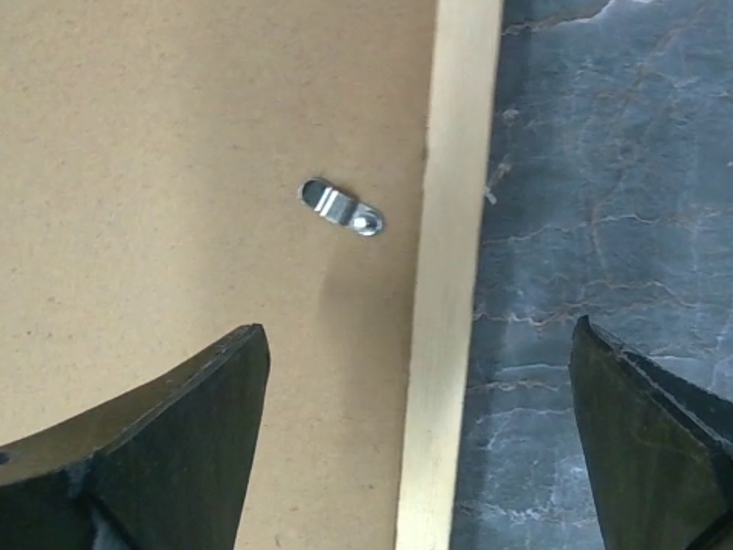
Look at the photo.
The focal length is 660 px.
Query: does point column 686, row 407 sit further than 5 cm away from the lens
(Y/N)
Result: Y
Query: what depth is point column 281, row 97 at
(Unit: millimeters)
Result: 176 mm
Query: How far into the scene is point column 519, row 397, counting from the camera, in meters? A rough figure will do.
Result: 0.19 m
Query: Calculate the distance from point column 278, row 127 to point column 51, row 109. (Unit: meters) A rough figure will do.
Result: 0.06 m
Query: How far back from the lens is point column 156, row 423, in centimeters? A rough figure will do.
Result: 9 cm
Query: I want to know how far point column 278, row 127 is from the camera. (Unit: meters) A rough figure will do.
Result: 0.18 m
